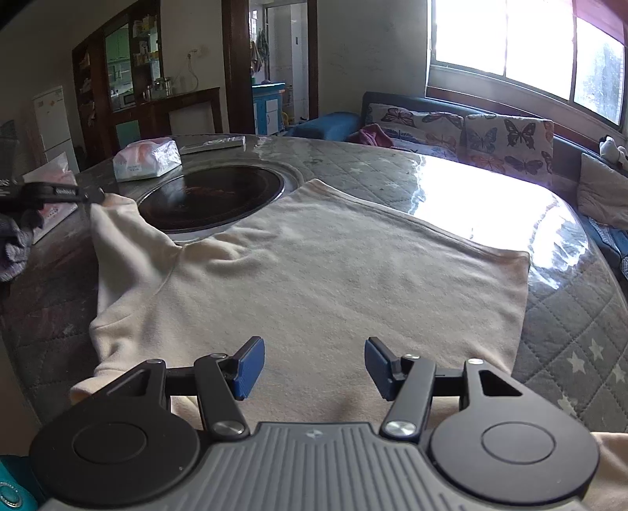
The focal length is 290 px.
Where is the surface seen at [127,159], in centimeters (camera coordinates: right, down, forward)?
(-36.6, -22.2, 45.6)

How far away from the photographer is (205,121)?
2.30 m

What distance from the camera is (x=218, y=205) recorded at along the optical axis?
0.37 m

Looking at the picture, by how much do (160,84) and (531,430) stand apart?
9.922 ft

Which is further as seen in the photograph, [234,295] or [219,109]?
[219,109]

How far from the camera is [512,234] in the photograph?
306mm

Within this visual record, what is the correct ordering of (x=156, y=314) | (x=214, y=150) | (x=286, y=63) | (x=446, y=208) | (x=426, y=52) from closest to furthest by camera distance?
1. (x=156, y=314)
2. (x=446, y=208)
3. (x=214, y=150)
4. (x=426, y=52)
5. (x=286, y=63)

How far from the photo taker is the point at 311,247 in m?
0.27

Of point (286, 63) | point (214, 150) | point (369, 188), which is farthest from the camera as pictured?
point (286, 63)

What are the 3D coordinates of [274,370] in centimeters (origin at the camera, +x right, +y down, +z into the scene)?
(-2.5, 6.1, 17.3)

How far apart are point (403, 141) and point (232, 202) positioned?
1.46 m

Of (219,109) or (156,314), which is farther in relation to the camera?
(219,109)

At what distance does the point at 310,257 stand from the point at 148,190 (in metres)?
0.36

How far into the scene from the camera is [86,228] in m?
0.34

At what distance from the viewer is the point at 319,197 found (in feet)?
1.17

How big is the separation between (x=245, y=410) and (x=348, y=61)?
7.171ft

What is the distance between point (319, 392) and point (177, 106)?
2512 millimetres

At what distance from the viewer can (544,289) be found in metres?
0.23

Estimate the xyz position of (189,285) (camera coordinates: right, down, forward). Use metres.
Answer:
(-0.105, 0.011, 0.230)

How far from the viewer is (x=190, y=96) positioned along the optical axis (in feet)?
6.43

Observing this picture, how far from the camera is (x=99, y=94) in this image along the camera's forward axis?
8.848 ft

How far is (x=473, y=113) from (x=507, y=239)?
1.71 metres

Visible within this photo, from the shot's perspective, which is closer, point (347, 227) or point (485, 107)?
point (347, 227)
